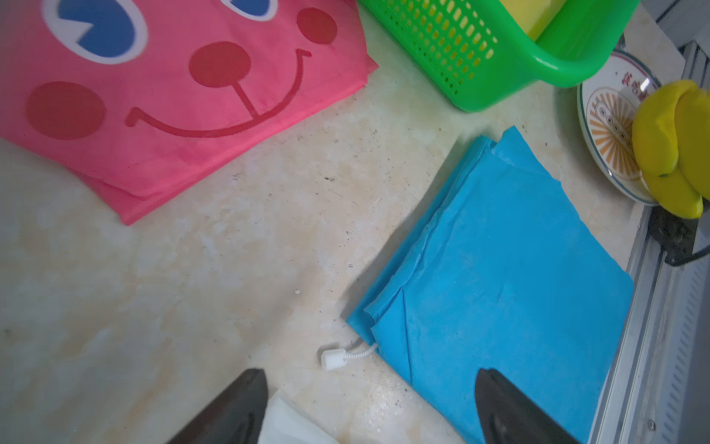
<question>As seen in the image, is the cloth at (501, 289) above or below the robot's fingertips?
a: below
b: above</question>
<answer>b</answer>
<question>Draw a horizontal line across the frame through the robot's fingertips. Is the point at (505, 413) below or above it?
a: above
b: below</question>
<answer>b</answer>
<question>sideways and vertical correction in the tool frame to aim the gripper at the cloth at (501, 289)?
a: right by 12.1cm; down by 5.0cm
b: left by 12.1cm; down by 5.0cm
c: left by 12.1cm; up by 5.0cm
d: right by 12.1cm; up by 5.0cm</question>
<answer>a</answer>
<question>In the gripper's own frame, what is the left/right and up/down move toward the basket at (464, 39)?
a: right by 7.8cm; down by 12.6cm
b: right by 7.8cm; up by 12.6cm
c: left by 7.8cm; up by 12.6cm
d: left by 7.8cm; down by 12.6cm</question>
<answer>b</answer>
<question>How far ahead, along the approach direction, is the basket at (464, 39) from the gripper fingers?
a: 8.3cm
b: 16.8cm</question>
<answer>b</answer>
